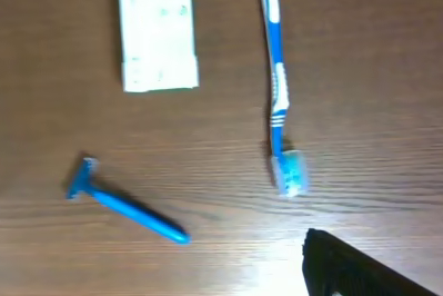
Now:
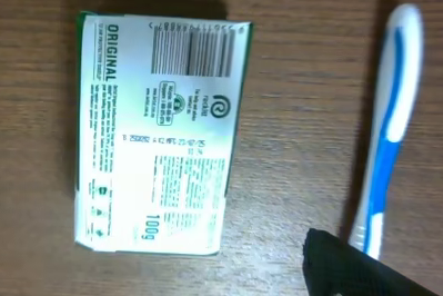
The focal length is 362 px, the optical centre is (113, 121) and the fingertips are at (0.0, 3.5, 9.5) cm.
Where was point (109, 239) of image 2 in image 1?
[141, 84]
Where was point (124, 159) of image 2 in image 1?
[144, 41]
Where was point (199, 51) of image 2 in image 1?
out of view
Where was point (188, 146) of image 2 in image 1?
[172, 31]
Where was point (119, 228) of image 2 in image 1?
[145, 78]
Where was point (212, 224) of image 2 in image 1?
[191, 69]
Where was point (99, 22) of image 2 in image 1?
out of view
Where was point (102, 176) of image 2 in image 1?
[135, 51]
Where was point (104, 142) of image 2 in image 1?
[134, 35]
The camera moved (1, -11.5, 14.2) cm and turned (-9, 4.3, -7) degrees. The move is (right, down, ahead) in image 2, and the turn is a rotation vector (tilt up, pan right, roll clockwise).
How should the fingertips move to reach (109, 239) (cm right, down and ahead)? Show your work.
Match in image 1: (141, 84)
Lens distortion: small
Without the rotation = (141, 84) rotated by (9, -4.3, 7) degrees = (122, 28)
Disparity in y = 28 - 239 = -211 px
Pixels from centre = 28 - 121 = -93 px
Depth = (focal length * move down - pixels from centre * move ahead) / disparity = (362 * (-11.5) - (-93) * 14.2) / (-211) = (-4163 - (-1320.6)) / (-211) = -2842.4 / (-211) = 13.5 cm
Right of the camera = (x - centre x) * depth / focal length = (109 - 113) * 13.5 / 362 = -0.1 cm
Down from the camera = (y - centre y) * depth / focal length = (239 - 121) * 13.5 / 362 = 4.4 cm
From the fingertips = (right, down, depth) - fingertips = (-0.1, 4.4, 13.5) - (0.0, 3.5, 9.5) = (-0.1, 0.9, 4.0) cm
Would the fingertips close on that exact spot? no
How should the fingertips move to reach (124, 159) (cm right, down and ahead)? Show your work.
Match in image 1: (144, 41)
Lens distortion: small
Without the rotation = (144, 41) rotated by (9, -4.3, 7) degrees = (131, -18)
Disparity in y = -18 - 159 = -177 px
Pixels from centre = -18 - 121 = -139 px
Depth = (focal length * move down - pixels from centre * move ahead) / disparity = (362 * (-11.5) - (-139) * 14.2) / (-177) = (-4163 - (-1973.8)) / (-177) = -2189.2 / (-177) = 12.4 cm
Right of the camera = (x - centre x) * depth / focal length = (124 - 113) * 12.4 / 362 = 0.4 cm
Down from the camera = (y - centre y) * depth / focal length = (159 - 121) * 12.4 / 362 = 1.3 cm
From the fingertips = (right, down, depth) - fingertips = (0.4, 1.3, 12.4) - (0.0, 3.5, 9.5) = (0.4, -2.2, 2.9) cm
Would the fingertips close on that exact spot? no
